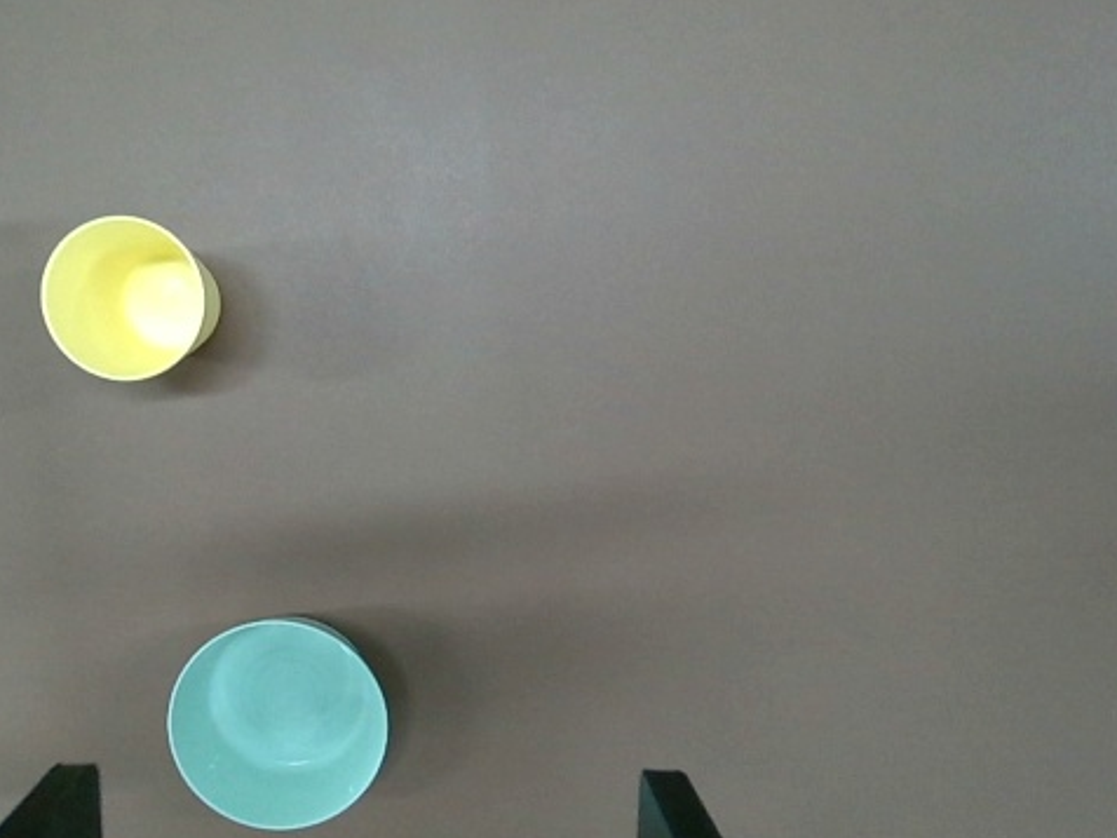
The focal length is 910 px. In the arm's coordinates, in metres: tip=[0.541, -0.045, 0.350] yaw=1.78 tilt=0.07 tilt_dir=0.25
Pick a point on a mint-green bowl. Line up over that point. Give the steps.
Mint-green bowl: at (275, 705)
Where the gripper would land: (412, 452)
Error right in the picture ≈ -0.085 m
Error up in the picture ≈ -0.152 m
Picture right, in the arm's axes = (cos(yaw), sin(yaw)) = (cos(1.78), sin(1.78)) = (-0.208, 0.978)
Picture up, in the arm's axes = (-sin(yaw), cos(yaw)) = (-0.978, -0.208)
Move = error right * picture right + error up * picture up = -0.085 * (-0.208, 0.978) + (-0.152) * (-0.978, -0.208) = (0.166, -0.052) m
Target = tip + move = (0.541, -0.045) + (0.166, -0.052) = (0.707, -0.097) m
Distance to move = sqrt(0.166^2 + (-0.052)^2) = 0.174 m
Lined up before the move (within 0.02 m)? 0.174 >= 0.02, so no
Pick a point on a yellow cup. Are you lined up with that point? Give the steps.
Yellow cup: at (130, 301)
Where the gripper would land: (412, 452)
Error right in the picture ≈ -0.154 m
Error up in the picture ≈ 0.088 m
Picture right, in the arm's axes = (cos(yaw), sin(yaw)) = (cos(1.78), sin(1.78)) = (-0.208, 0.978)
Picture up, in the arm's axes = (-sin(yaw), cos(yaw)) = (-0.978, -0.208)
Move = error right * picture right + error up * picture up = -0.154 * (-0.208, 0.978) + 0.088 * (-0.978, -0.208) = (-0.054, -0.169) m
Target = tip + move = (0.541, -0.045) + (-0.054, -0.169) = (0.487, -0.214) m
Distance to move = sqrt((-0.054)^2 + (-0.169)^2) = 0.177 m
Lined up (within 0.02 m)? 0.177 >= 0.02, so no
